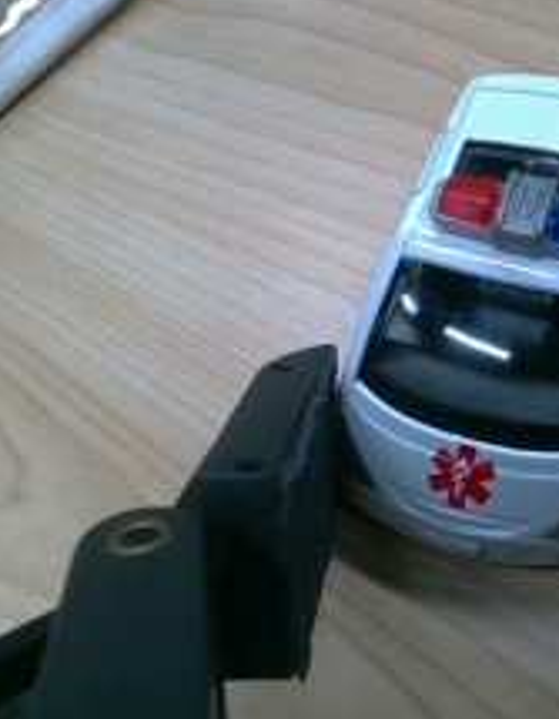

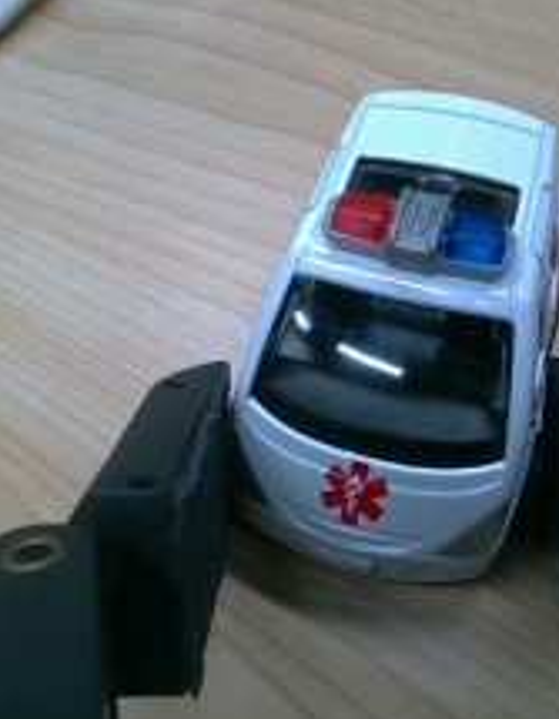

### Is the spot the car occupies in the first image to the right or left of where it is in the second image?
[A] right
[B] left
[A]

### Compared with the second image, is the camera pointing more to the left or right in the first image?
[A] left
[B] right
[A]

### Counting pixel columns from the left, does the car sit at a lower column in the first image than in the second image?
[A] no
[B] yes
[A]

